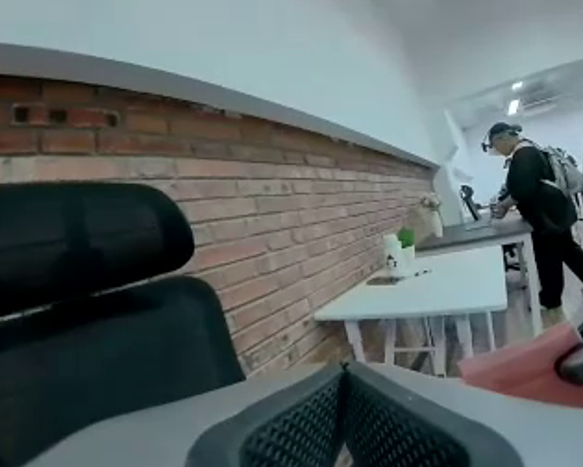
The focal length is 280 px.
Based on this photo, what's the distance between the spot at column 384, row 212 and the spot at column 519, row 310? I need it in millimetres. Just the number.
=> 1603
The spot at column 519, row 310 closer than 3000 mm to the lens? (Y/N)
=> Y
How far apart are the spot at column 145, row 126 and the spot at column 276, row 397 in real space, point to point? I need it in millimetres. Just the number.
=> 767
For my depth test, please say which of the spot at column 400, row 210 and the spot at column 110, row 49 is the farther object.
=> spot at column 400, row 210
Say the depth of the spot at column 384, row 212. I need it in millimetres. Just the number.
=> 1722
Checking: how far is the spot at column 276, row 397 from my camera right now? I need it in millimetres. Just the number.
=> 82
